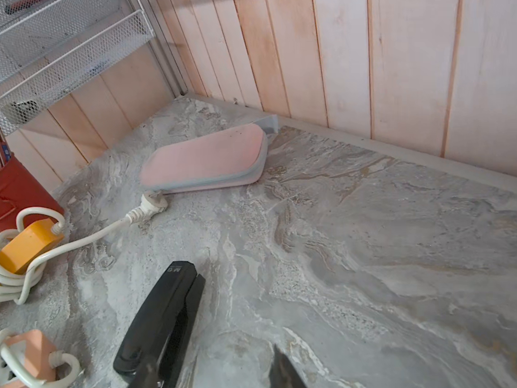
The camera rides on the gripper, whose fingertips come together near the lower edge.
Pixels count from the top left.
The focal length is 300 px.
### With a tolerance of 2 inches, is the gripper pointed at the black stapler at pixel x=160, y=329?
no

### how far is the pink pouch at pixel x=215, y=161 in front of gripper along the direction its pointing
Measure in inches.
11 inches

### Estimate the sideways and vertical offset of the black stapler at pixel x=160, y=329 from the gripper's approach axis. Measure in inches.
2 inches left and 4 inches down

